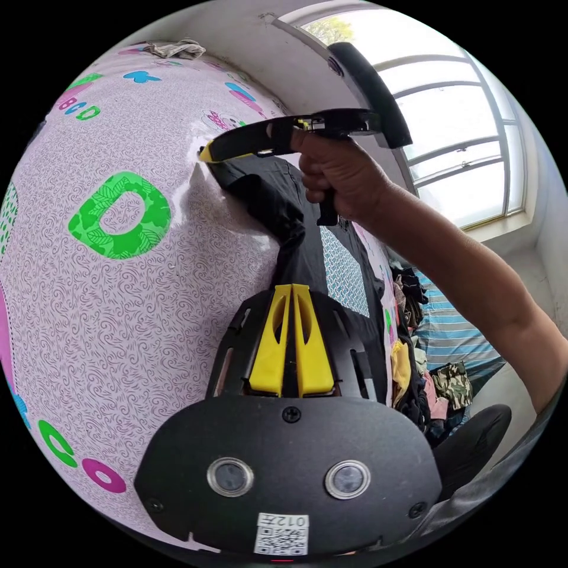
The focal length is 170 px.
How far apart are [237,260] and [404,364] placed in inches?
37.34

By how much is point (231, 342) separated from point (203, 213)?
16.0cm

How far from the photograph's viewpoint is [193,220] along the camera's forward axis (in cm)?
15.8

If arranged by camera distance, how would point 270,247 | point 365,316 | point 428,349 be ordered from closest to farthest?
point 270,247, point 365,316, point 428,349

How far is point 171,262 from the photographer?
132 millimetres

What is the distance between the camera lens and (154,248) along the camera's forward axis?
12.1 centimetres

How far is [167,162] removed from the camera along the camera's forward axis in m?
0.139

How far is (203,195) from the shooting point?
0.565 feet

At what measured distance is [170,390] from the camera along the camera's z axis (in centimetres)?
10.3

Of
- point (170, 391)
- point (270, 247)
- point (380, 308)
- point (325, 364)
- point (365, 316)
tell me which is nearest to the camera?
point (325, 364)

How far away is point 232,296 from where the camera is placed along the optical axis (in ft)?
0.575

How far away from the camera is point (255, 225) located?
0.228m

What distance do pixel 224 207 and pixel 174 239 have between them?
0.084 meters

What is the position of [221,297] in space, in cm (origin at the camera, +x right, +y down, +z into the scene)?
(-6.7, 1.0, 16.4)

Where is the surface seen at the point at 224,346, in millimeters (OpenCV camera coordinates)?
(-31, 29, 77)

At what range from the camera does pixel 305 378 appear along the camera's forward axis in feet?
0.210

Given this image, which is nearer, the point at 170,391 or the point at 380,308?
the point at 170,391

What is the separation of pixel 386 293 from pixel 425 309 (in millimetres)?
965

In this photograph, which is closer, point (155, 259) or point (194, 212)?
point (155, 259)

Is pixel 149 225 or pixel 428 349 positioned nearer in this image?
pixel 149 225

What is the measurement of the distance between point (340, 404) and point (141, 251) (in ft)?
0.577

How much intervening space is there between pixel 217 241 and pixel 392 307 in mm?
1195

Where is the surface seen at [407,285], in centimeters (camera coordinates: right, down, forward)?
(106.0, -2.5, 123.1)
